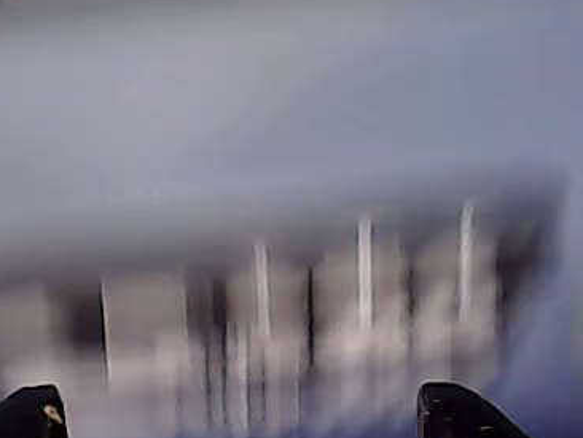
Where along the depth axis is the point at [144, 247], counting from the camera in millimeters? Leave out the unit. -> 354
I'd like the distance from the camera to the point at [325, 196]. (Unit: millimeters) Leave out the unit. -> 347
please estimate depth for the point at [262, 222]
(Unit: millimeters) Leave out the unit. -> 352
